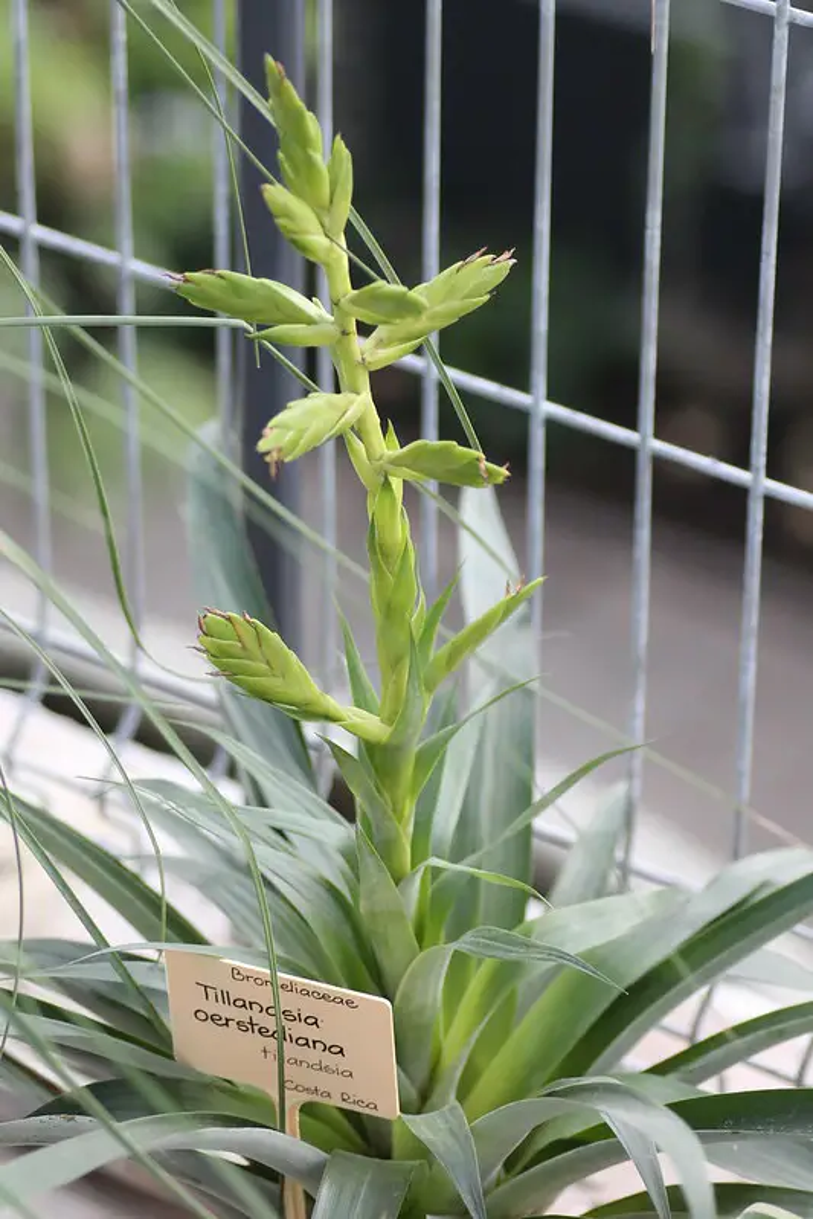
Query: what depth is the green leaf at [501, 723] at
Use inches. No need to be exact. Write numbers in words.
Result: fifty-two inches
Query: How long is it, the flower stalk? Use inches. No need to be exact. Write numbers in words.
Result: twelve inches
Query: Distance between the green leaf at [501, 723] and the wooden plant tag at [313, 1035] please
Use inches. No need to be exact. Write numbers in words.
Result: ten inches
